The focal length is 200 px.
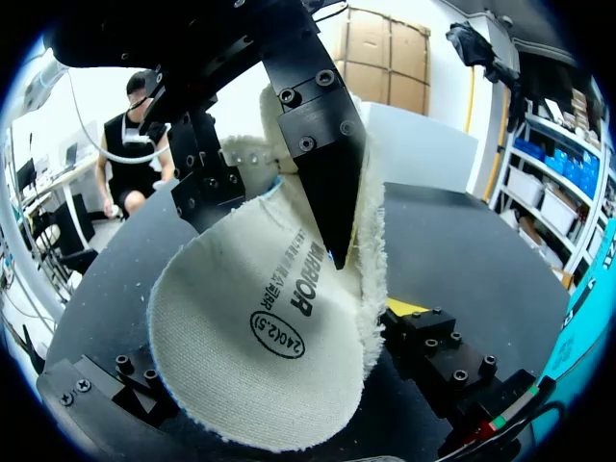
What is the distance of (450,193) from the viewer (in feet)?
1.167

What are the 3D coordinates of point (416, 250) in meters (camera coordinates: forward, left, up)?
(0.186, -0.110, -0.023)

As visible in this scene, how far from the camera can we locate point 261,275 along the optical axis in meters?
0.073

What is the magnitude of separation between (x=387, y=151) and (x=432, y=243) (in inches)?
8.00

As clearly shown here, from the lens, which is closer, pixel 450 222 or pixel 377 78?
pixel 450 222

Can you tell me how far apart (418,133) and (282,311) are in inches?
14.92

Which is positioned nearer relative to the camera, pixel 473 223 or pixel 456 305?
pixel 456 305

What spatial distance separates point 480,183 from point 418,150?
1971 millimetres

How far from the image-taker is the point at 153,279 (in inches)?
5.05

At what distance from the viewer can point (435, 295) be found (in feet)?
0.448

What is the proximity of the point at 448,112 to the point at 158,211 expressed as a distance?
2045 millimetres

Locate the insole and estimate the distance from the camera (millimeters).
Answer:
[261,318], 58 millimeters

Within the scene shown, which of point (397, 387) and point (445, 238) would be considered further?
point (445, 238)

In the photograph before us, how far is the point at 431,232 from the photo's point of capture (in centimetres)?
21.8

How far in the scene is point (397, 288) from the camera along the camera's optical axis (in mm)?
144

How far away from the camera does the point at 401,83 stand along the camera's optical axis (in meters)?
1.126

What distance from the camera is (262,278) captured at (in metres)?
0.072

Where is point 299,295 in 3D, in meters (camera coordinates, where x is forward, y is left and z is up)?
(0.075, 0.003, -0.026)
